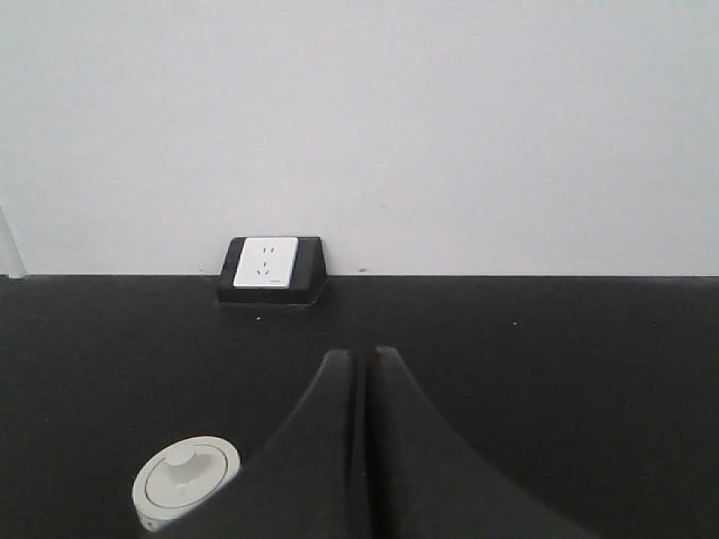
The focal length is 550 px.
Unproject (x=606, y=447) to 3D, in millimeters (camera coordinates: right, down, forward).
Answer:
(227, 181, 509)

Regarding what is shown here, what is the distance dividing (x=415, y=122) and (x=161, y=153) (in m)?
0.39

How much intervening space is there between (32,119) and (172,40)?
0.28 metres

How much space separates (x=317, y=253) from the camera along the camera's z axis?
0.83 meters

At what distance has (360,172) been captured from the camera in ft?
2.60

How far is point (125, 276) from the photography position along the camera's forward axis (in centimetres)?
94.8

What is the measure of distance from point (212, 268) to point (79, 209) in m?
0.24

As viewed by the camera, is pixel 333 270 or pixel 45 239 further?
pixel 45 239

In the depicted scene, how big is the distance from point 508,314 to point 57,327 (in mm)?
639

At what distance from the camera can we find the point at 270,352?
70.0 cm

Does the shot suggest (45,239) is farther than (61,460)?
Yes

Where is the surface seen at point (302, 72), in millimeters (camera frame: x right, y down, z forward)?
(-73, -237, 742)

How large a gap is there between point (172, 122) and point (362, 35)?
0.31m

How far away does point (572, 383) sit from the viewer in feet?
1.94

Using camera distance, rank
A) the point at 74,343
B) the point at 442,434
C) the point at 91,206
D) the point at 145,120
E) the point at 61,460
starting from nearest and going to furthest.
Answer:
the point at 442,434 < the point at 61,460 < the point at 74,343 < the point at 145,120 < the point at 91,206

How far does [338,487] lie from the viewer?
0.07 metres

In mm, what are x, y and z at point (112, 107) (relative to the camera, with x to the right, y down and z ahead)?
(-360, -211, 824)

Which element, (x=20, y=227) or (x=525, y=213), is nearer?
(x=525, y=213)

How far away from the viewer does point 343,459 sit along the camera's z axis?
0.08 meters

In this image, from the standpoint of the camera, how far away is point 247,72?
75.8 centimetres

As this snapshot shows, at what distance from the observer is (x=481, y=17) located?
2.201ft

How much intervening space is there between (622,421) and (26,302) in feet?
2.85

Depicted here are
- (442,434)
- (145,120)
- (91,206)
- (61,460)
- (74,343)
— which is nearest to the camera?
(442,434)
